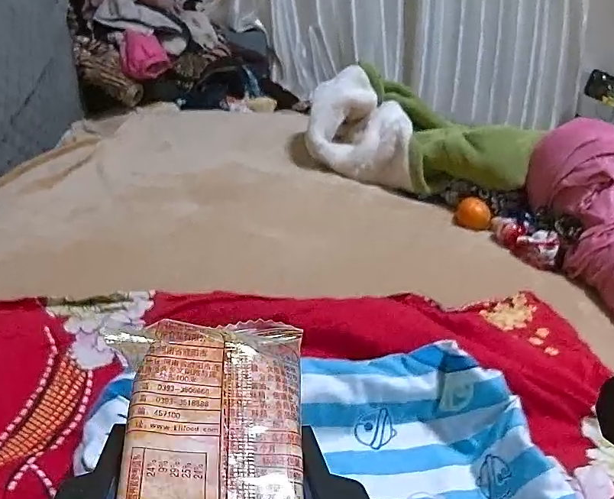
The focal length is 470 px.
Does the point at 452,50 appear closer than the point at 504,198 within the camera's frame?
No

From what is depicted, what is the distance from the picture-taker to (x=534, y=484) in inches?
11.08

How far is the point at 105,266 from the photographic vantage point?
0.551 meters

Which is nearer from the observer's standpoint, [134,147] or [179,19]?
[134,147]

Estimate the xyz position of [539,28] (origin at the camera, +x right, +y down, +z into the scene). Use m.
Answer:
(1.474, -1.374, 2.427)

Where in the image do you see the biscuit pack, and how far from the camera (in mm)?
(209,481), 84 mm

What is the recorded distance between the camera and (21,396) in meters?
0.329

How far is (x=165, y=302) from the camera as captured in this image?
0.478 metres

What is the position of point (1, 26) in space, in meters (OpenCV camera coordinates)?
(-0.731, -0.610, 0.927)

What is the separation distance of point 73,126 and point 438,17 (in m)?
2.006

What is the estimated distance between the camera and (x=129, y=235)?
635 mm

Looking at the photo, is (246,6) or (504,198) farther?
(246,6)

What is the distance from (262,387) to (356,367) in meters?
0.261

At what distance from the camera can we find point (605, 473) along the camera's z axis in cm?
33.8

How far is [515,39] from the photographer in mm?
2449

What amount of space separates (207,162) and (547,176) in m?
0.686

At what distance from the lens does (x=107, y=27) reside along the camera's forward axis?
1523 millimetres

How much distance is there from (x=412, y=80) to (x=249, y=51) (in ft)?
3.075
